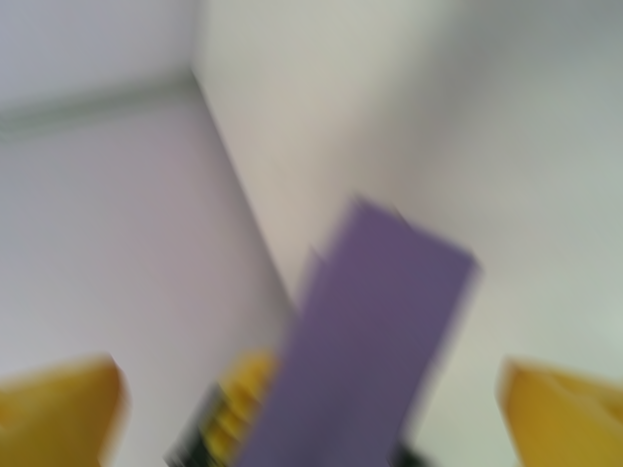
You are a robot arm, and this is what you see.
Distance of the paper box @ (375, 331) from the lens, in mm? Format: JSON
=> {"estimate_mm": 110}
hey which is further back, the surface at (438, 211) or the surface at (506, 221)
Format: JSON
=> {"estimate": "surface at (438, 211)"}
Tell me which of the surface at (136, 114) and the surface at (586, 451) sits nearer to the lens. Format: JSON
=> {"estimate": "surface at (586, 451)"}
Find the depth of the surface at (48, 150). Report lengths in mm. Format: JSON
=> {"estimate_mm": 719}
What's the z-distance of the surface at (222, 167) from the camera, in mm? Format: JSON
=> {"estimate_mm": 820}
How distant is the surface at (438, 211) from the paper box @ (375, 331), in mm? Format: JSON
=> {"estimate_mm": 201}
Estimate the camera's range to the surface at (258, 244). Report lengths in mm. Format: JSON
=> {"estimate_mm": 826}
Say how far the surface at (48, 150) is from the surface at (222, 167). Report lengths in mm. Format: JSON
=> {"estimate_mm": 327}
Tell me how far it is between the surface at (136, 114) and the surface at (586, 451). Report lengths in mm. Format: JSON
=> {"estimate_mm": 867}
